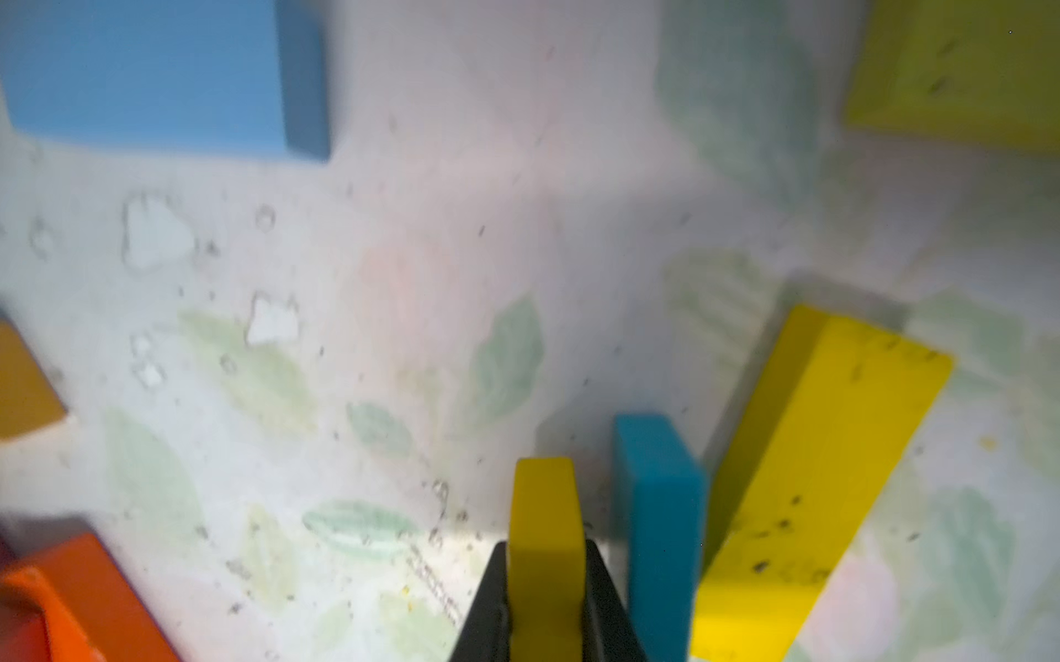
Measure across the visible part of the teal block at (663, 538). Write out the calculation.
Physical size ≈ 1.5 cm
Edge pixels: (626, 538), (703, 538)
Size in pixels = 703 - 626 = 77 px
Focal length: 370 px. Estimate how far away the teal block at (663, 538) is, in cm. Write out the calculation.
Distance = focal length × physical size / size in pixels = 370 × 1.5 / 77 = 7.2 cm
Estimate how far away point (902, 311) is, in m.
0.09
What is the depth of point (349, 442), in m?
0.11
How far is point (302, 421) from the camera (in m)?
0.11
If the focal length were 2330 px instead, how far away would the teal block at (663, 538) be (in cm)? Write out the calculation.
Distance = focal length × physical size / size in pixels = 2330 × 1.5 / 77 = 45.4 cm
